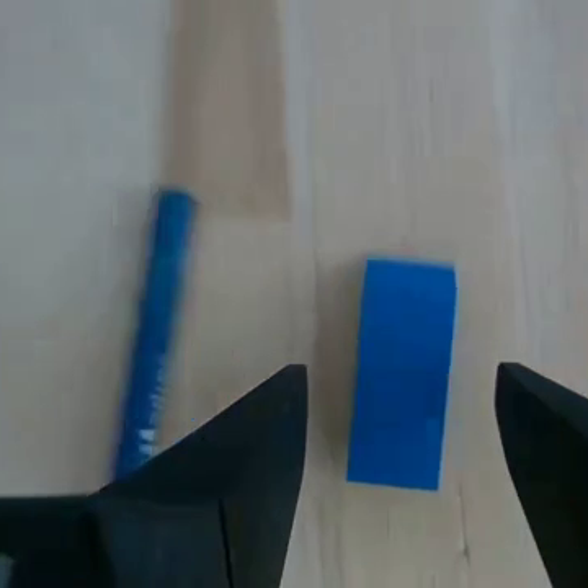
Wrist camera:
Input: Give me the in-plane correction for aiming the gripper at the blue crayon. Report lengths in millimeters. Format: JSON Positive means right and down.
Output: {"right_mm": -58, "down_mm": -4}
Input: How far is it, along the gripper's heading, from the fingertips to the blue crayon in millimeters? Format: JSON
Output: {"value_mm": 16}
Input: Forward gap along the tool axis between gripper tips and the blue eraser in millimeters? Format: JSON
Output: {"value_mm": 10}
